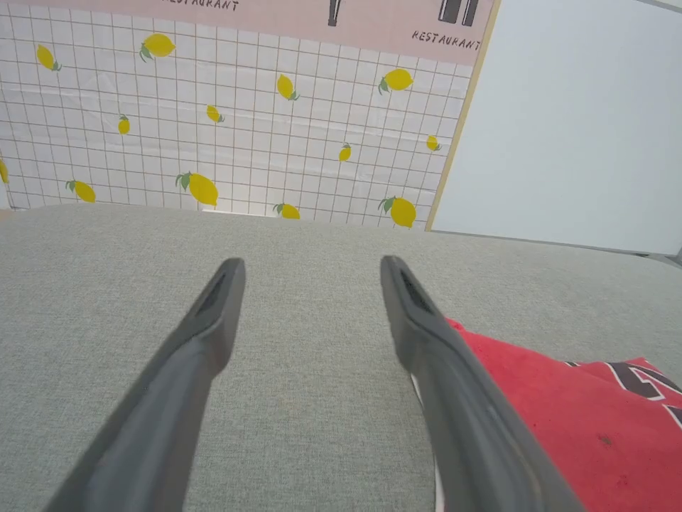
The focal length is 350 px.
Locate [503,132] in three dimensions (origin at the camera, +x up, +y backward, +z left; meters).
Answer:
(0.397, -1.150, -0.517)

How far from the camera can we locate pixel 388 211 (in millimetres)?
1050

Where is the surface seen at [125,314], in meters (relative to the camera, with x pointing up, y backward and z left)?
(-0.048, -0.264, 0.176)

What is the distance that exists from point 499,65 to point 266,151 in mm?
734

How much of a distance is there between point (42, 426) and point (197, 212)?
12.86 inches

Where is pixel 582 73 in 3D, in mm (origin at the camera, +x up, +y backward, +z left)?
(554, -1088, -730)

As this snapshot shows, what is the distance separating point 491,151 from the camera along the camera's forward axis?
117.6cm

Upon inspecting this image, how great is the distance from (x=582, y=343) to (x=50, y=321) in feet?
1.519

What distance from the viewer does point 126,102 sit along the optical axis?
0.802m

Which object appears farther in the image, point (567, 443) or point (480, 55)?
point (480, 55)

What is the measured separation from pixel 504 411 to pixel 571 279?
0.479 meters

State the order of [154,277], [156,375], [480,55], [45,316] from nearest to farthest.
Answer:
[156,375] < [45,316] < [154,277] < [480,55]

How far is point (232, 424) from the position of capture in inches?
8.27

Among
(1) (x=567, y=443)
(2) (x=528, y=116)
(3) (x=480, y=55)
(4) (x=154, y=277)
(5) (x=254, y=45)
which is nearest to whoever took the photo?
(1) (x=567, y=443)

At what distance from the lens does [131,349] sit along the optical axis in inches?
9.38

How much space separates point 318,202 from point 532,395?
2.739ft

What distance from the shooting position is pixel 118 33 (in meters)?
0.725

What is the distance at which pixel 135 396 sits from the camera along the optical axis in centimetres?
5.9

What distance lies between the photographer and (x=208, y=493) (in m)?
0.178

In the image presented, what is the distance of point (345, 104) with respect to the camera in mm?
883

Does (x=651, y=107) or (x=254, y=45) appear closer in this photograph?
(x=254, y=45)

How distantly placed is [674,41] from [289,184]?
124.8 cm

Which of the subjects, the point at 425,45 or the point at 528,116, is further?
the point at 528,116
